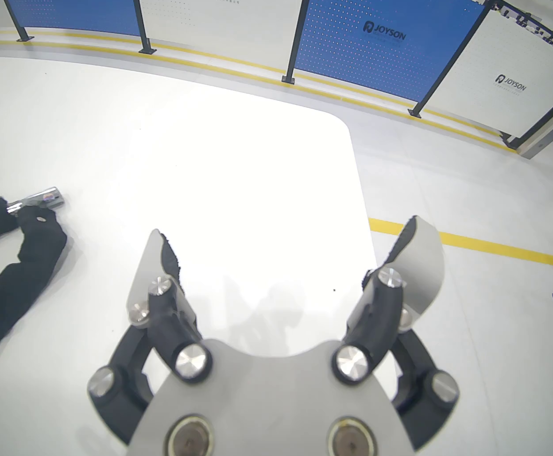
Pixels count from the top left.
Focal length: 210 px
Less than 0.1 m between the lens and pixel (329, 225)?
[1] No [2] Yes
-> [1]
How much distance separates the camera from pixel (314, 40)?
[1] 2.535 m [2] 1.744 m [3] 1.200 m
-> [2]
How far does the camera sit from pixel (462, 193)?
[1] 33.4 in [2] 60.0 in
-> [2]
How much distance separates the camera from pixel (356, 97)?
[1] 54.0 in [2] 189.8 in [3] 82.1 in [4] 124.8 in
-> [3]
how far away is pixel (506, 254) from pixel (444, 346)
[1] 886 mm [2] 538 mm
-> [1]
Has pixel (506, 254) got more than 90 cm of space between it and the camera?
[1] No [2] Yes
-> [2]
